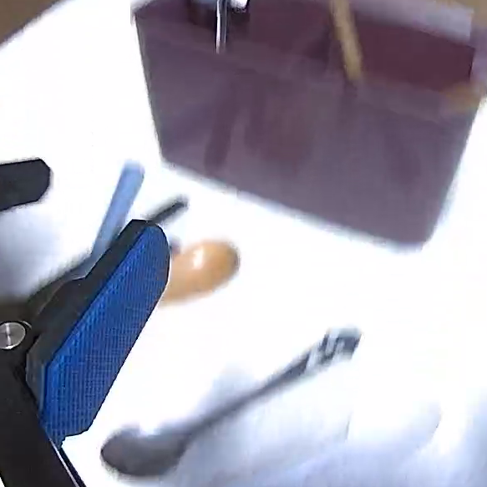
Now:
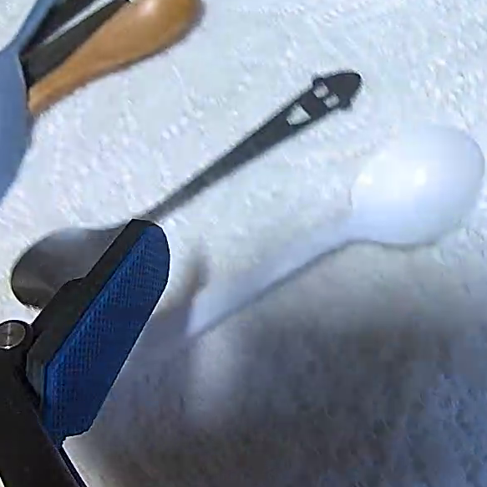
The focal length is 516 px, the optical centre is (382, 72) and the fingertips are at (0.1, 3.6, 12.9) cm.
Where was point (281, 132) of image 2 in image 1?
[302, 371]
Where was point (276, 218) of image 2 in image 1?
[296, 434]
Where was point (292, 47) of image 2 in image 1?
[311, 299]
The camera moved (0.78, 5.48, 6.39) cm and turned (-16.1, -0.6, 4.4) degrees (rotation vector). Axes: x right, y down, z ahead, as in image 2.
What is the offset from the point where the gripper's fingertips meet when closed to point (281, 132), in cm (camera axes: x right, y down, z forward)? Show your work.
Same point in image 1: (302, 371)
Lens distortion: too large to triangulate
Depth by eye ≈ 16.7 cm
Right of the camera = (x - centre x) * depth / focal length = (281 - 382) * 16.7 / 516 = -3.3 cm
Down from the camera = (y - centre y) * depth / focal length = (132 - 72) * 16.7 / 516 = 1.9 cm
Offset = (right, down, depth) - fingertips = (-3.3, 1.9, 16.7) - (0.1, 3.6, 12.9) = (-3.4, -1.7, 3.8) cm
Between the fingers? no
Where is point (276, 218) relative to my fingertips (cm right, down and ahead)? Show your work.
Same point in image 1: (296, 434)
Lens distortion: too large to triangulate
Depth by eye ≈ 14.7 cm
Right of the camera ≈ -3.2 cm
Down from the camera ≈ 4.4 cm
Offset = (right, down, depth) - fingertips = (-3.2, 4.4, 14.7) - (0.1, 3.6, 12.9) = (-3.3, 0.8, 1.8) cm
Between the fingers? no
